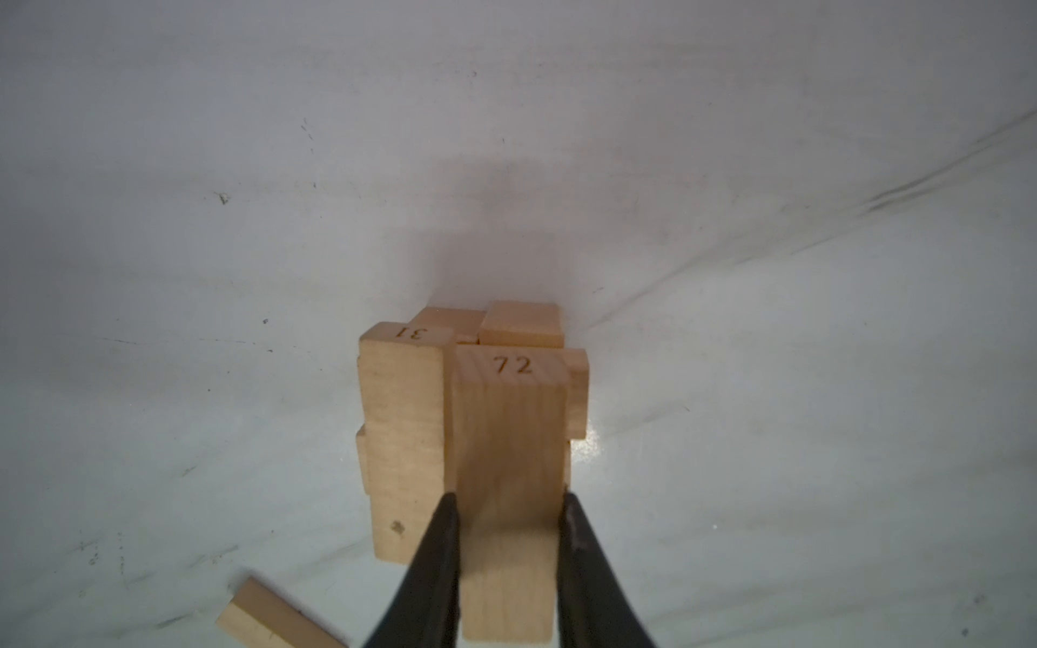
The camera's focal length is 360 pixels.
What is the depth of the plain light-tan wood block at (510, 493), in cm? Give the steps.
Physical span ≈ 2.4 cm
Edges: (456, 492), (563, 494)
Apparent span = √((563 - 456)² + (494 - 492)²) = 107 px
Depth = focal length · physical span / apparent span = 360 · 2.4 / 107 = 8.1 cm
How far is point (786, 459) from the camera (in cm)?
15.6
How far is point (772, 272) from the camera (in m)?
0.137
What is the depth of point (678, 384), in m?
0.153
